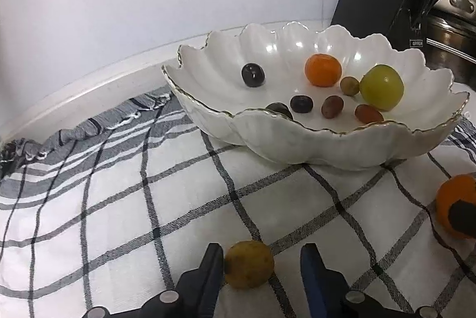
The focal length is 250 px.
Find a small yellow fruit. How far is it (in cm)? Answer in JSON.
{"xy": [249, 265], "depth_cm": 12.3}
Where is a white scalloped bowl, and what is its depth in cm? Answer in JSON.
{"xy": [330, 147], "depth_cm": 13.5}
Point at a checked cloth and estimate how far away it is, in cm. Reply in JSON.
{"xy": [101, 219], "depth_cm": 16.8}
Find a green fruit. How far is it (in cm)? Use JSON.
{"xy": [382, 88], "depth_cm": 21.7}
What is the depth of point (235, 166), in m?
0.201
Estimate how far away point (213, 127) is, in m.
0.164
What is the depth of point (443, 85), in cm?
18.8
